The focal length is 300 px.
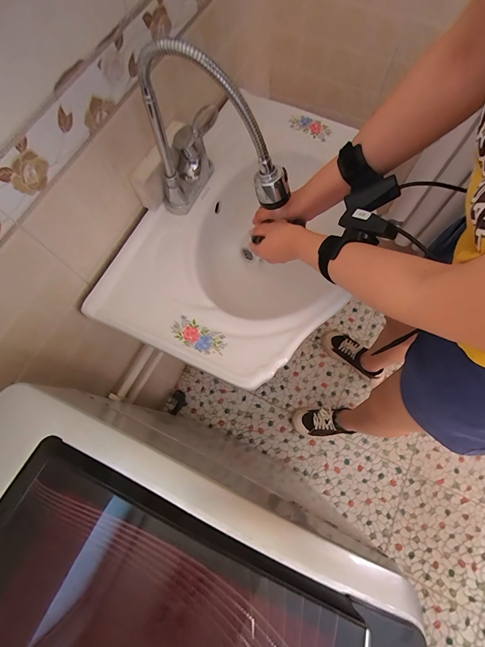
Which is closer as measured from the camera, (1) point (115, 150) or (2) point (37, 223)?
(2) point (37, 223)

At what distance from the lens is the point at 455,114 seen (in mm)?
342

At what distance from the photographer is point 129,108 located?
458 mm

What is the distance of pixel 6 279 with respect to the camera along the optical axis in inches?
15.96

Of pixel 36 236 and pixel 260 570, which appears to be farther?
pixel 36 236

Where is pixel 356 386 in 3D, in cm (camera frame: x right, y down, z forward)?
(45.1, 24.7, 116.7)

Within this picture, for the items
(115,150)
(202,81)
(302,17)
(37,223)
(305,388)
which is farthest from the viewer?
(305,388)

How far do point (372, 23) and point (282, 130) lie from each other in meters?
0.300

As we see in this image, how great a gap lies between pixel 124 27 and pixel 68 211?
0.248m

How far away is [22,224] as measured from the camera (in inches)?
15.28

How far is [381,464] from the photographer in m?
1.069

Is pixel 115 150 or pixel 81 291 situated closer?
pixel 115 150

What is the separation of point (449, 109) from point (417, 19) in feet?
1.580

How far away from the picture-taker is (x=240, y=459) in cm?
107.5

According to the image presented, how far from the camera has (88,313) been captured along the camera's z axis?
0.531 metres

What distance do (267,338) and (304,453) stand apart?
2.536 ft

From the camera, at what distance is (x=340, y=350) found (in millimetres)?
1174

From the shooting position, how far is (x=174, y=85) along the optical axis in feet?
1.685

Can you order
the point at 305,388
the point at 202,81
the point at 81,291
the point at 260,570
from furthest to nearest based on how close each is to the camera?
the point at 305,388 → the point at 202,81 → the point at 81,291 → the point at 260,570

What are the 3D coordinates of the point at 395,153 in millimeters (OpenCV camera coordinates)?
(201, -222, 387)

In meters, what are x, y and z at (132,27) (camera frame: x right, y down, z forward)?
(-0.148, -0.401, 0.407)

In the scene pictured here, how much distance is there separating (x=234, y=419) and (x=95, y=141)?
0.981 m

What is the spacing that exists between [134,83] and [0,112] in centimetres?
25.9
